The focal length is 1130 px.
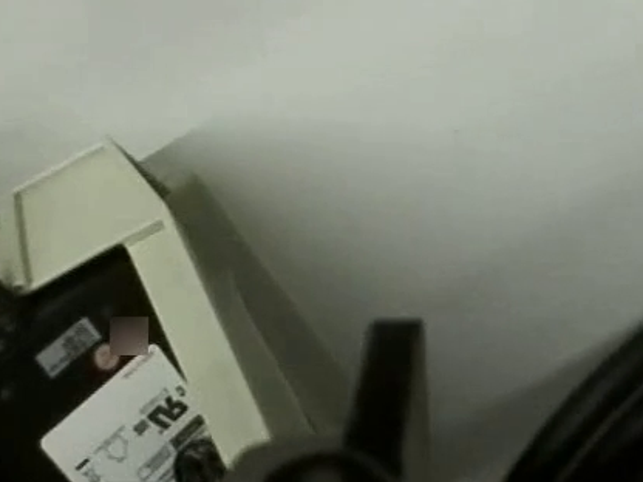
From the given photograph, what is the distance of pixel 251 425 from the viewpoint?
1.152 ft

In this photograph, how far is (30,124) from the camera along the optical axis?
0.47 meters

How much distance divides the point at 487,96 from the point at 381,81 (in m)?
0.05

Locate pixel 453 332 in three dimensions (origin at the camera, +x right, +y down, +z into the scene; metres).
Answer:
(0.067, 0.047, 0.574)

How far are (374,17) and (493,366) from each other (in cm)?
20.8

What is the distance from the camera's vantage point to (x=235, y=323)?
40.4 cm

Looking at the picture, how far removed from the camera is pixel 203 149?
49.0 cm

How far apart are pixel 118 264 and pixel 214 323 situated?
5.3 cm

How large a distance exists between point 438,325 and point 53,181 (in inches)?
7.87

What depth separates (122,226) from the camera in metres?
0.42

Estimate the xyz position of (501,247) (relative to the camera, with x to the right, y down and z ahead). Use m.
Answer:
(0.088, 0.003, 0.553)

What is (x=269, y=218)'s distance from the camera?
0.52 meters

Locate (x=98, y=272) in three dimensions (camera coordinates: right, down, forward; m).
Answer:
(-0.076, 0.012, 0.417)

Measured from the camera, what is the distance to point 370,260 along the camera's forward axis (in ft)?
1.78

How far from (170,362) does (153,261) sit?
0.118 ft

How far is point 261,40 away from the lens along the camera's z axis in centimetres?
46.9

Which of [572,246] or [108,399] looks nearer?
[108,399]

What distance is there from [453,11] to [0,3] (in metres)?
0.17

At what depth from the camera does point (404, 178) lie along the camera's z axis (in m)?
0.52
